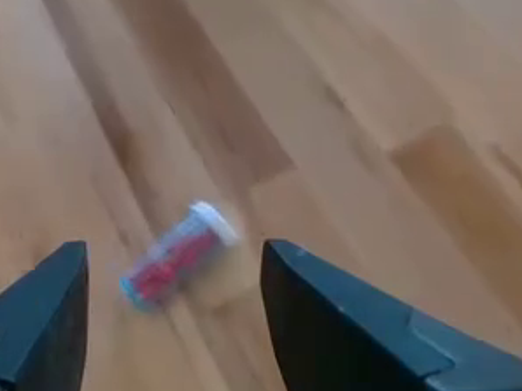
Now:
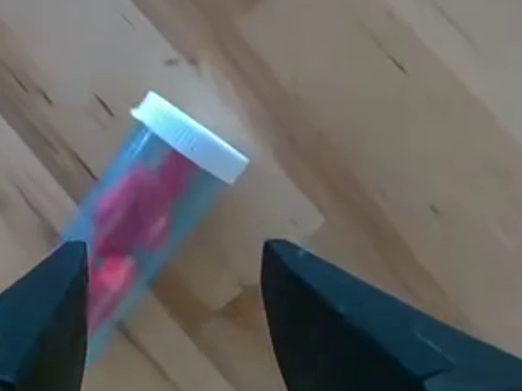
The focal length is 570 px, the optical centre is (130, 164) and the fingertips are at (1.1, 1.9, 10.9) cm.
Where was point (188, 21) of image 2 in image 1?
[229, 184]
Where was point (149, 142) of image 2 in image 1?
[196, 220]
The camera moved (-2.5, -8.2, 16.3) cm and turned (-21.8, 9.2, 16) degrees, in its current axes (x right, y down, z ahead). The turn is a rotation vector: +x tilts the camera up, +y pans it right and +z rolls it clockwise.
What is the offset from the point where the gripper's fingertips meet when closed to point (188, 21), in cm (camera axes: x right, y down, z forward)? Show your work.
Match in image 1: (229, 184)
Lens distortion: small
With the camera's turn undone = (229, 184) rotated by (21.8, -9.2, -16) degrees = (110, -55)
Shift in x = 110 − 188 = -78 px
Pixels from centre = 110 − 130 = -20 px
Depth = (focal length × move right − pixels from centre × move ahead) ÷ shift = (570 × (-2.5) − (-20) × 16.3) ÷ (-78) = (-1425 − (-326)) ÷ (-78) = -1099 ÷ (-78) = 14.1 cm
Right of the camera = (x − centre x) × depth ÷ focal length = (188 − 130) × 14.1 ÷ 570 = 1.4 cm
Down from the camera = (y − centre y) × depth ÷ focal length = (21 − 164) × 14.1 ÷ 570 = -3.5 cm
From the fingertips = (right, down, depth) − fingertips = (1.4, -3.5, 14.1) − (1.1, 1.9, 10.9) = (0.3, -5.4, 3.2) cm
Between the fingers? no
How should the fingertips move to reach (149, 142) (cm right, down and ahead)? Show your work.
Match in image 1: (196, 220)
Lens distortion: small
With the camera's turn undone = (196, 220) rotated by (21.8, -9.2, -16) degrees = (87, -7)
Shift in y = -7 − 142 = -149 px
Pixels from centre = -7 − 164 = -171 px
Depth = (focal length × move down − pixels from centre × move ahead) ÷ shift = (570 × (-8.2) − (-171) × 16.3) ÷ (-149) = (-4674 − (-2787.3)) ÷ (-149) = -1886.7 ÷ (-149) = 12.7 cm
Right of the camera = (x − centre x) × depth ÷ focal length = (149 − 130) × 12.7 ÷ 570 = 0.4 cm
Down from the camera = (y − centre y) × depth ÷ focal length = (142 − 164) × 12.7 ÷ 570 = -0.5 cm
From the fingertips = (right, down, depth) − fingertips = (0.4, -0.5, 12.7) − (1.1, 1.9, 10.9) = (-0.7, -2.4, 1.8) cm
Between the fingers? no
